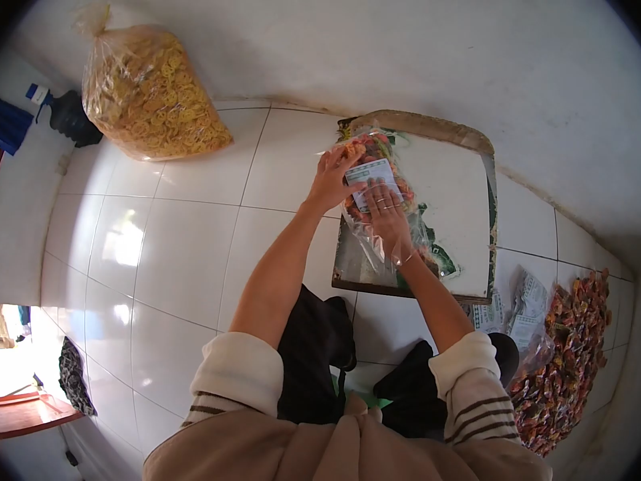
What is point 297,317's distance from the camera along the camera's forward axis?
0.328 m

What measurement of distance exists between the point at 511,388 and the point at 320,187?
0.897 meters

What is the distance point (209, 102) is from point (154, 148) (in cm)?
24.1

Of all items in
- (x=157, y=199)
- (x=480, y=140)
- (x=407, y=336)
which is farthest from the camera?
(x=157, y=199)

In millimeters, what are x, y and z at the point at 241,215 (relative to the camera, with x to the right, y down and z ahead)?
(-247, -80, 744)

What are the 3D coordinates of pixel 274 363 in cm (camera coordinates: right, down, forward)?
(-4.4, 11.7, 21.2)

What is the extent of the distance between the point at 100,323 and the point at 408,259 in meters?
2.147

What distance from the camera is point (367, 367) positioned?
617 mm

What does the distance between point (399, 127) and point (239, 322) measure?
1.766 feet

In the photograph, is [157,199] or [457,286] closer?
[457,286]

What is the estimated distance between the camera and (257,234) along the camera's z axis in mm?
732

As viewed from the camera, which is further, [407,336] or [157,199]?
[157,199]

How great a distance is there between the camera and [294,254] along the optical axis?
13.17 inches

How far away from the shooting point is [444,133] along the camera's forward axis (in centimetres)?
50.8

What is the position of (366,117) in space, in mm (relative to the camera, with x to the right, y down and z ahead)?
(109, -297, 533)

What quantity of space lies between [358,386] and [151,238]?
0.881 meters

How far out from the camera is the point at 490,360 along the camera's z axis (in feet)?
0.728

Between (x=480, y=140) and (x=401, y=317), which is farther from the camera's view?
(x=401, y=317)

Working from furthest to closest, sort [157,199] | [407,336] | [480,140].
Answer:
[157,199] > [407,336] > [480,140]

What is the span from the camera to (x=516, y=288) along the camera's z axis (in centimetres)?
60.9

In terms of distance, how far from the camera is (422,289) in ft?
1.174

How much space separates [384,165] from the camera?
18.96 inches

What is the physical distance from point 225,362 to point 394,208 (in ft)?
1.303
